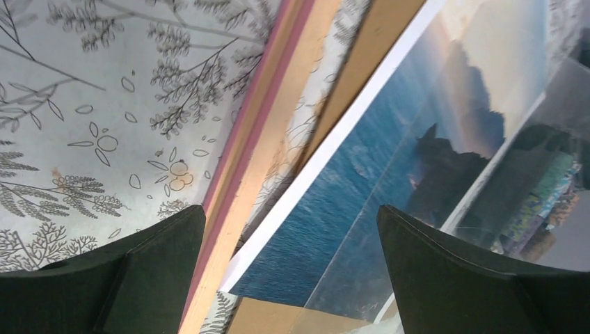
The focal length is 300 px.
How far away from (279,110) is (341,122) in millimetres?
60

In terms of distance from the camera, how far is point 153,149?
15.2cm

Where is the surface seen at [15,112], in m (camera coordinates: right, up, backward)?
(-0.110, 0.023, -0.116)

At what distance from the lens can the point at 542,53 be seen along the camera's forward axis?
362 mm

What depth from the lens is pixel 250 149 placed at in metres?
0.171

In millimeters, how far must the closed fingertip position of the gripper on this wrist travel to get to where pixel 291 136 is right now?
63

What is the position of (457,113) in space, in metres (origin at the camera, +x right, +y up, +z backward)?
(0.164, 0.058, -0.302)

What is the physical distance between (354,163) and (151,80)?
157 millimetres

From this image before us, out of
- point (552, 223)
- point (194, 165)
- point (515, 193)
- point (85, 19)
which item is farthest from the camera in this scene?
point (552, 223)

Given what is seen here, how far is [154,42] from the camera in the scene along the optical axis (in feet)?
0.435

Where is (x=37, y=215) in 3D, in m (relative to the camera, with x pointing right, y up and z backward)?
(-0.118, -0.021, -0.135)

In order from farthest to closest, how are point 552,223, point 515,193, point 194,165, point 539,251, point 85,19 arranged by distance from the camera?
point 552,223 → point 539,251 → point 515,193 → point 194,165 → point 85,19

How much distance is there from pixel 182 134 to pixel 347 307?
283 millimetres

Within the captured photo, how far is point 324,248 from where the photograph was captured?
0.267 metres

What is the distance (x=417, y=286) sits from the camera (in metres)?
0.101

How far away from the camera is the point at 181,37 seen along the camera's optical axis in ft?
0.453

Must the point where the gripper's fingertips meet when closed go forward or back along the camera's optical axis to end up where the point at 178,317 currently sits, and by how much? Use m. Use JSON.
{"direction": "back", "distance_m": 0.035}

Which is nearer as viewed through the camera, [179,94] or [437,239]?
[437,239]

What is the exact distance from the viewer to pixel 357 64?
0.200 meters

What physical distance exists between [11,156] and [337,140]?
0.578ft

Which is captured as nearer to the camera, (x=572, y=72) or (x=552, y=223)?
(x=572, y=72)

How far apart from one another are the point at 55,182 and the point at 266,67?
0.115 meters

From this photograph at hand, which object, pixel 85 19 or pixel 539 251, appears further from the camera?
pixel 539 251

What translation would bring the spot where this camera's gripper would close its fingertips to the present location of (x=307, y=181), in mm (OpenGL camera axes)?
(10, 11, -68)

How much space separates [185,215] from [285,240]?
0.120m

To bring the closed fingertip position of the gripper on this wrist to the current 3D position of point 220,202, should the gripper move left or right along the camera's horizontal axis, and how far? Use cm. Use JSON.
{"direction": "left", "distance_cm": 4.3}

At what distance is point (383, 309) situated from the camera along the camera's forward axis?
417 millimetres
